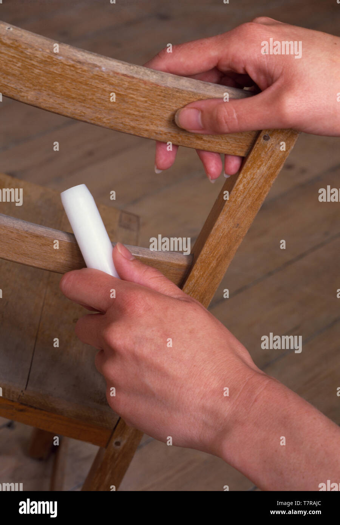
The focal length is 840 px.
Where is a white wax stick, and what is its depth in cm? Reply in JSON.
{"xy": [88, 228], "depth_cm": 50.5}
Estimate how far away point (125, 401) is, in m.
0.520
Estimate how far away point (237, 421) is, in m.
0.488
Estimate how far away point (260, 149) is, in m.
0.473
